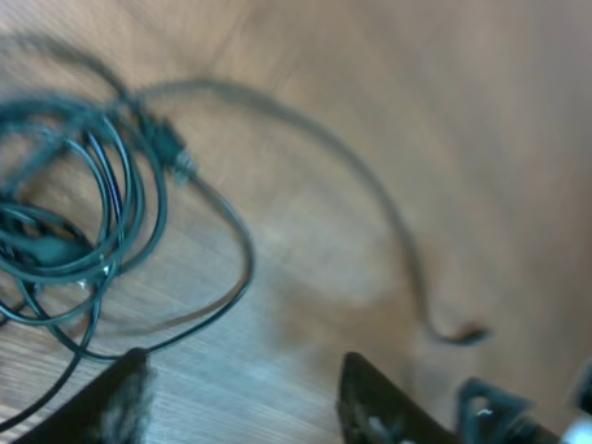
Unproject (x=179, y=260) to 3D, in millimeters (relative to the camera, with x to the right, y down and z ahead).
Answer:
(-59, 20, 210)

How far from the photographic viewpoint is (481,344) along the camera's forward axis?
1.411ft

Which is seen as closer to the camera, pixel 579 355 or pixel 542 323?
pixel 542 323

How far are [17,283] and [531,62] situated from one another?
417mm

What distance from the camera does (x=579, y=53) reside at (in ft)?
1.411

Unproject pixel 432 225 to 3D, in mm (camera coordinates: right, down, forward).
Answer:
(105, 3, 339)

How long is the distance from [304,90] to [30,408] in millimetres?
210

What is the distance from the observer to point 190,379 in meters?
0.228

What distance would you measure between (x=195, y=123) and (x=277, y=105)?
50 millimetres

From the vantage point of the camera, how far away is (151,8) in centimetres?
17.8

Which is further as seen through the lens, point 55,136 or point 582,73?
point 582,73

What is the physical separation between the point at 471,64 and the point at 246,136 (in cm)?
20.5

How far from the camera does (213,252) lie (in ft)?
0.726

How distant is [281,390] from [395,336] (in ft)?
0.362

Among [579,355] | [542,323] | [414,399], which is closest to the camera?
[414,399]

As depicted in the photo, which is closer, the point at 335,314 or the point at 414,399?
the point at 335,314

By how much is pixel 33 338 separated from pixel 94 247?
0.155 feet

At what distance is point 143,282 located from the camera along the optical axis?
20.0 cm

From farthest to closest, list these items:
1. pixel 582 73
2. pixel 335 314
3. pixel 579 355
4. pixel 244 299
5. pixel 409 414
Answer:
pixel 579 355 > pixel 582 73 > pixel 335 314 > pixel 244 299 > pixel 409 414

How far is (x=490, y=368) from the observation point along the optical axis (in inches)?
17.89

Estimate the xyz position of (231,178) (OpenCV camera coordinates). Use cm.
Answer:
(-3.4, -2.3, 22.0)

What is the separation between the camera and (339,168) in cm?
26.6

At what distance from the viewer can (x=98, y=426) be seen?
0.200 ft
